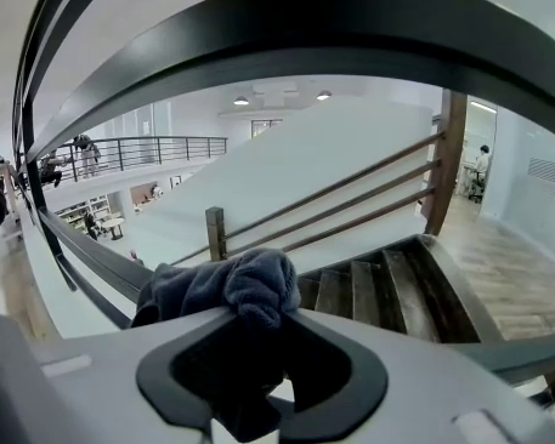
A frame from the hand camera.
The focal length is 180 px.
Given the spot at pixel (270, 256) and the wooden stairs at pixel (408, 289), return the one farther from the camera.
The wooden stairs at pixel (408, 289).
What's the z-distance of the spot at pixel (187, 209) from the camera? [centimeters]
Approximately 203.3 cm.
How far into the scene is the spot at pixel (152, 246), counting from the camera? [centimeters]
Approximately 261.3 cm.
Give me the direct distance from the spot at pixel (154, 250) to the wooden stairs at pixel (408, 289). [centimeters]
Approximately 324.0 cm.
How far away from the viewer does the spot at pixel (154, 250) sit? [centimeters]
Approximately 261.6 cm.
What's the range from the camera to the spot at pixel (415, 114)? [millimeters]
Approximately 1032 mm.
